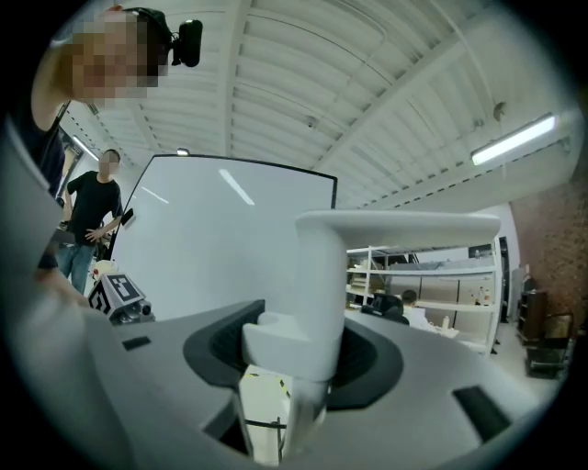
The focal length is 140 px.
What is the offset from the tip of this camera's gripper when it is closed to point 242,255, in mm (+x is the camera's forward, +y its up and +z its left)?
(423, -36, 197)

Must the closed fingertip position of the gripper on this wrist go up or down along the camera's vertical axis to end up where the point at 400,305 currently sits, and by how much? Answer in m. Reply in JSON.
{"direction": "down", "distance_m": 0.498}

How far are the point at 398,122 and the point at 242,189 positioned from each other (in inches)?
71.41

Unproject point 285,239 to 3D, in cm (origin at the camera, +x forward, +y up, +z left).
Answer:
(56.3, -2.3, 3.3)

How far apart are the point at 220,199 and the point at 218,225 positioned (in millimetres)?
123

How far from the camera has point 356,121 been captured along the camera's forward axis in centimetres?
121.8

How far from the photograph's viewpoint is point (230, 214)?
0.567 m

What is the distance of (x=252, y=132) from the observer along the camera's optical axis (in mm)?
1676

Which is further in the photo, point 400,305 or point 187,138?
point 187,138

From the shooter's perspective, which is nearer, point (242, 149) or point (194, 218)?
point (194, 218)

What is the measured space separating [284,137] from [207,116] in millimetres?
1169

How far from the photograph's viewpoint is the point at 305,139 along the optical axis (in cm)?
168.5

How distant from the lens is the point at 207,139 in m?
1.857

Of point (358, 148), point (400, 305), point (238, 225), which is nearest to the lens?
point (238, 225)

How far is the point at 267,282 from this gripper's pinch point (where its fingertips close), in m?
0.439

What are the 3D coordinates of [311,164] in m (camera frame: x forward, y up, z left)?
(2.131, 1.129, -0.303)

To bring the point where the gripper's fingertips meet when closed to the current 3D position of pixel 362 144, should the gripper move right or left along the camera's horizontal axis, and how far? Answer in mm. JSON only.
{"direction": "right", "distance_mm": 911}

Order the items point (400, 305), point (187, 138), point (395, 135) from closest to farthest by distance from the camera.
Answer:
point (400, 305) < point (395, 135) < point (187, 138)

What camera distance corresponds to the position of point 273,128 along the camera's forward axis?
1588mm

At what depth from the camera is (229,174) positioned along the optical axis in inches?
24.28

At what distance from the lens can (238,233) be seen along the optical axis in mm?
550

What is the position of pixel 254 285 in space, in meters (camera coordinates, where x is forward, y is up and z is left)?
(0.505, -0.203, 0.148)

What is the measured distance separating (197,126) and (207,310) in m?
2.550

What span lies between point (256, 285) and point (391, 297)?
105.0cm

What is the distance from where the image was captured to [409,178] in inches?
70.20

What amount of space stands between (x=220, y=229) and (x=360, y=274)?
8.749ft

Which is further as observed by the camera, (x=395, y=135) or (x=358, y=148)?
(x=358, y=148)
